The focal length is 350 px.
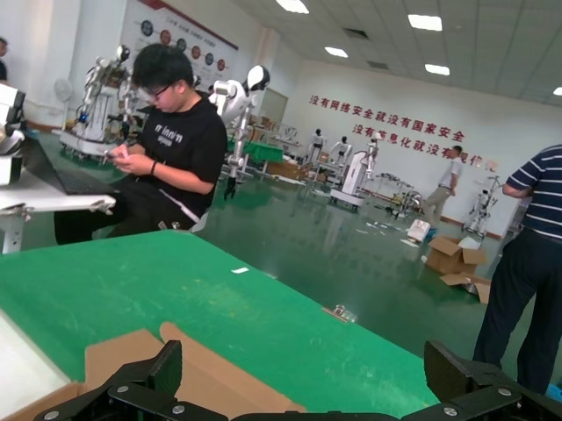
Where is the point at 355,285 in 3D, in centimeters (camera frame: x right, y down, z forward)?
(58.3, 59.2, 276.7)

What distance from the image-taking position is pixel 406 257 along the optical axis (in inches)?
160.08

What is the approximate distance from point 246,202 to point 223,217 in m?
0.94

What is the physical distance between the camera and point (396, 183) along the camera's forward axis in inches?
262.74

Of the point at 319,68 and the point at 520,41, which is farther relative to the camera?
the point at 319,68

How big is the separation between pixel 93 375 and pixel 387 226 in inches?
214.48

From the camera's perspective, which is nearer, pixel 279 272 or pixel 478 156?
pixel 279 272

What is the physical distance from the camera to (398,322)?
7.674 ft

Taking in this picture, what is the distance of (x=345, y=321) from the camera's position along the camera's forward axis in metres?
0.88

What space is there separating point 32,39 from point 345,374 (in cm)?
590.7

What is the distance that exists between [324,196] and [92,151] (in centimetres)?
399.8

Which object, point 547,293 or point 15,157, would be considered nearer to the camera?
point 15,157

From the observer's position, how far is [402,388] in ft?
2.23

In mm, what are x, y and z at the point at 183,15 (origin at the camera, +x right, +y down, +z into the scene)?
(-1758, -3508, 6070)

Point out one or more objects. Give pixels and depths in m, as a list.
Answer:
- lid (203, 378): 0.561 m

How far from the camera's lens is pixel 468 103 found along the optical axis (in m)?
6.41

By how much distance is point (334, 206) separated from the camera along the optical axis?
19.960 feet

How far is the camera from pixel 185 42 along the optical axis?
246.44 inches
